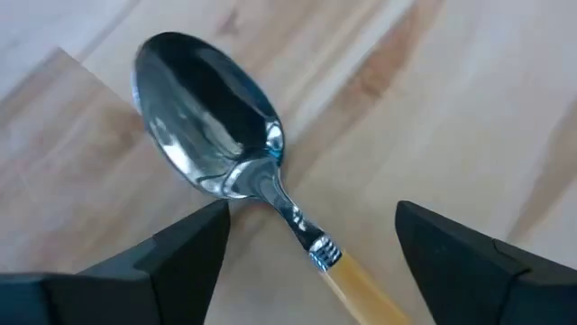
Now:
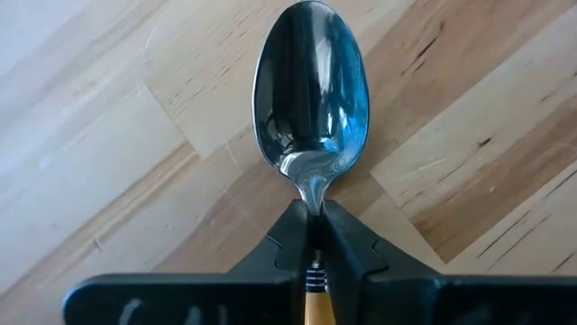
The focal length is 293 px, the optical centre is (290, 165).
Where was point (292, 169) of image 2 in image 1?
moved
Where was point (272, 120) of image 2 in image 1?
moved
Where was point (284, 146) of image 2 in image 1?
moved
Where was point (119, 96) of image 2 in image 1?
out of view
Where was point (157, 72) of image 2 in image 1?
out of view
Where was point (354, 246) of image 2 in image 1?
on the gripper
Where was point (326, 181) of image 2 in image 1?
moved
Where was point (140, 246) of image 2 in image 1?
out of view
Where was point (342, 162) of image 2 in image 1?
moved
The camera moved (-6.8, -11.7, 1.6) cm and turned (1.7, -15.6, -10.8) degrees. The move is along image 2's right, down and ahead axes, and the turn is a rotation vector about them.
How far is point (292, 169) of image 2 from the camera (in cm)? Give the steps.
Same point in image 1: it moved, so can't triangulate
Depth by eye ≈ 10.0 cm
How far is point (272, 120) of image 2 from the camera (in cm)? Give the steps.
Same point in image 1: it moved, so can't triangulate
Depth by eye ≈ 10.2 cm
